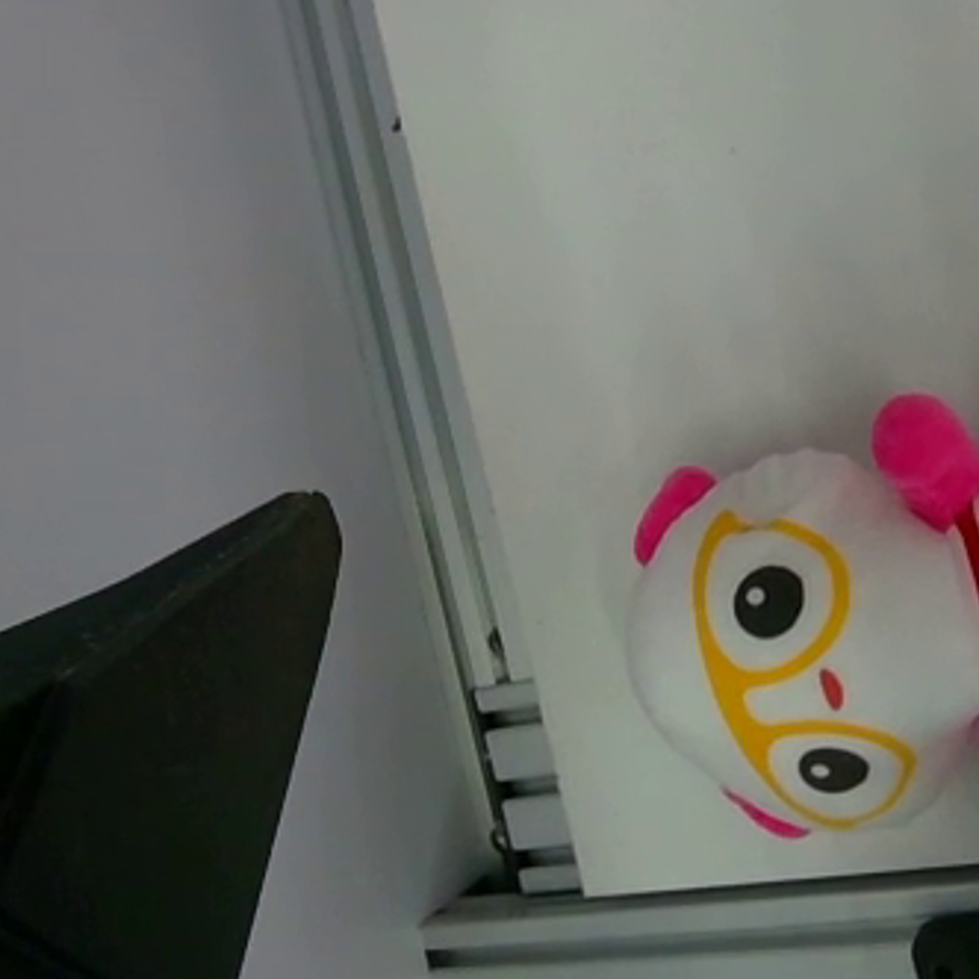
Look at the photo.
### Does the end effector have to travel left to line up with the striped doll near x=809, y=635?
no

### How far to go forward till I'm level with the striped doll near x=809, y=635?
69 millimetres

